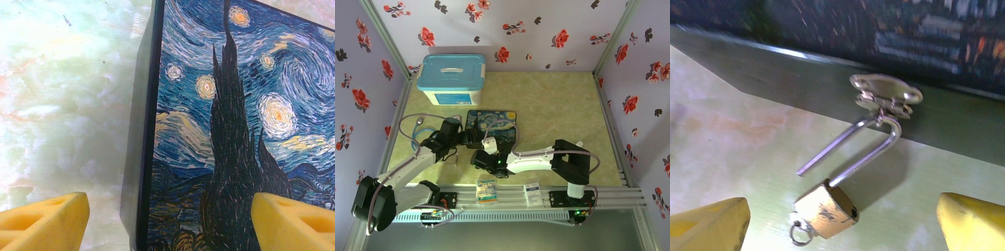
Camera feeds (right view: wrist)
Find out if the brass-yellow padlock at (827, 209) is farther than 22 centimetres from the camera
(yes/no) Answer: no
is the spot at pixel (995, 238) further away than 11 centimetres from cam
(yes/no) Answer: no
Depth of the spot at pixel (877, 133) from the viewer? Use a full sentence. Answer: The spot at pixel (877, 133) sits 13.9 centimetres from the camera.
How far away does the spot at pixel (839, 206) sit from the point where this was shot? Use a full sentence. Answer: Measured from the camera, the spot at pixel (839, 206) is 10.9 centimetres away.
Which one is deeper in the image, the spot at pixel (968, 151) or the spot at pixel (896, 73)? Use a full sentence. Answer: In terms of distance to the camera, between the spot at pixel (896, 73) and the spot at pixel (968, 151) the larger belongs to the spot at pixel (968, 151).
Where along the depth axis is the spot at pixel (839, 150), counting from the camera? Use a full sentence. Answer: Along the camera's viewing axis, the spot at pixel (839, 150) is 14.0 centimetres out.
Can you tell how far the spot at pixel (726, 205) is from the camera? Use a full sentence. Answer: The camera is separated from the spot at pixel (726, 205) by 8.1 centimetres.
